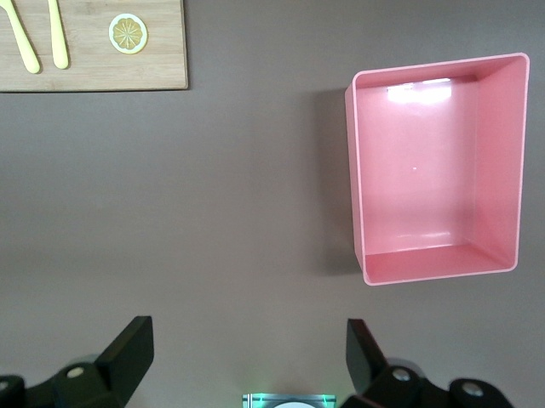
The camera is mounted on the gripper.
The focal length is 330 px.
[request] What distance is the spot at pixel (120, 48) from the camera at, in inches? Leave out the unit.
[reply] 20.6
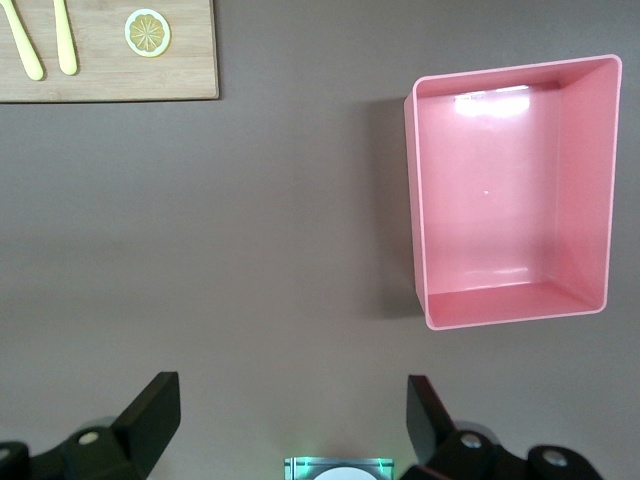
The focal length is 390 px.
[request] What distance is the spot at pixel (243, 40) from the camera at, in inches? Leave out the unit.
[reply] 20.7
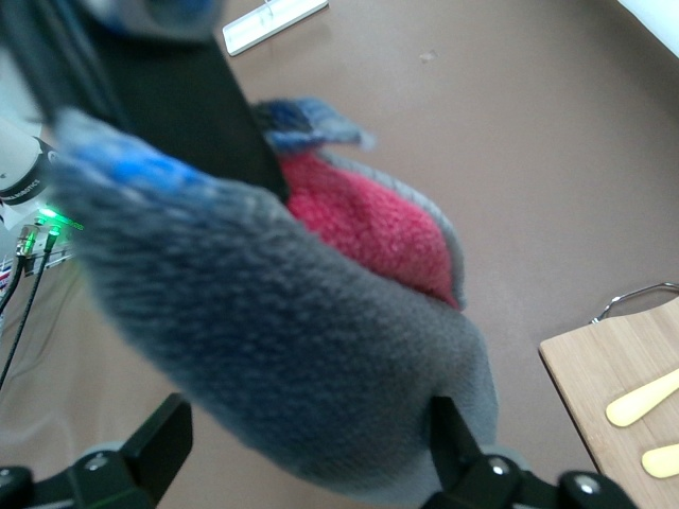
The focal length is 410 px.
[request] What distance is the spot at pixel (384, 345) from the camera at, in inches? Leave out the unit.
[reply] 4.6
